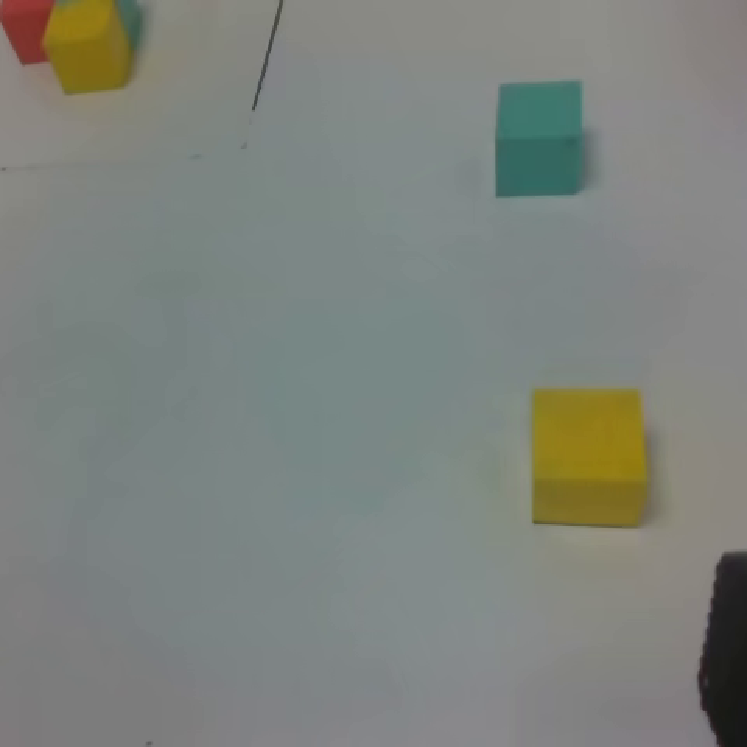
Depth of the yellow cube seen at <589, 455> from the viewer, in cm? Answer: around 33.8 centimeters
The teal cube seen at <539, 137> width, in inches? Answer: around 1.5 inches
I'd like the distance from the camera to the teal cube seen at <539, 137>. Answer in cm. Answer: around 43.6 centimeters
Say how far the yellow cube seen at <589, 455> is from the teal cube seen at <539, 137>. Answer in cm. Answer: around 16.8 centimeters
